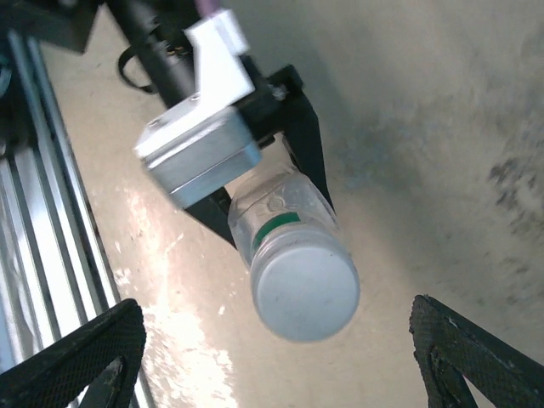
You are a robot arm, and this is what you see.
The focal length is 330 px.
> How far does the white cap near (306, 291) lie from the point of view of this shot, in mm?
approx. 118 millimeters
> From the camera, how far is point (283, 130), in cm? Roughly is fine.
approx. 18 centimeters
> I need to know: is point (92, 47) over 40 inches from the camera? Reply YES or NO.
NO
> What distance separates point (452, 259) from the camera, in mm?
approx. 305 millimeters
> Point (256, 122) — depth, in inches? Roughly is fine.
approx. 5 inches
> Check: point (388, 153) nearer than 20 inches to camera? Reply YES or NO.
YES
